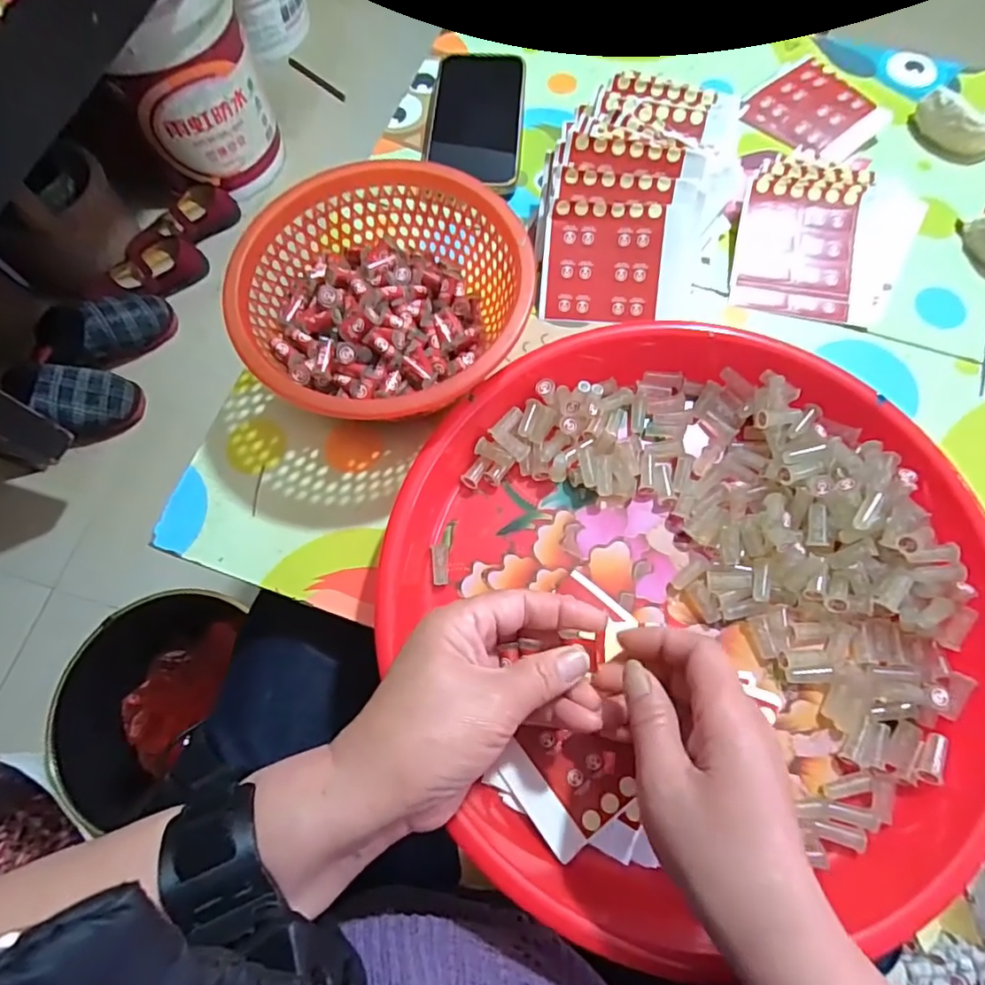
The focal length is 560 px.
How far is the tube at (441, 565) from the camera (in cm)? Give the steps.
Edge pixels: (440, 543), (439, 586)
Real span parallel to the image plane: about 2.6 cm
Span in the image = sqrt((440 - 439)^2 + (586 - 543)^2) = 43 px
Distance from the camera = focal length * real span / span in the image = 560 * 2.6 / 43 = 33.9 cm
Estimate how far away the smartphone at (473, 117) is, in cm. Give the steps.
Edge pixels: (504, 55), (504, 198)
Real span parallel to the image plane: about 11.8 cm
Span in the image = 198 - 55 = 143 px
Distance from the camera = focal length * real span / span in the image = 560 * 11.8 / 143 = 46.2 cm
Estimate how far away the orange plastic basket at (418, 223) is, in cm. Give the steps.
Edge pixels: (222, 291), (536, 291)
Real span parallel to the image plane: about 19.9 cm
Span in the image = 536 - 222 = 314 px
Distance from the camera = focal length * real span / span in the image = 560 * 19.9 / 314 = 35.5 cm
